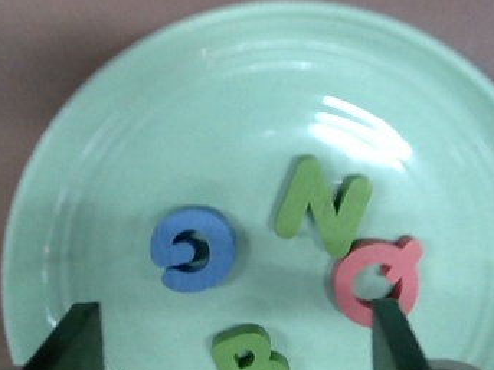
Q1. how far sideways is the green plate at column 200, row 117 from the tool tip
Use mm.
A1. 16 mm to the left to line up with the green plate at column 200, row 117.

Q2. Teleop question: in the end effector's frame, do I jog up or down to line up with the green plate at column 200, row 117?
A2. To aim directly at the green plate at column 200, row 117, the end effector must shift, in its own frame, up.

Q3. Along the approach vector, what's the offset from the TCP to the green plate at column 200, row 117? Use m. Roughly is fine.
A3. Still 0.05 m.

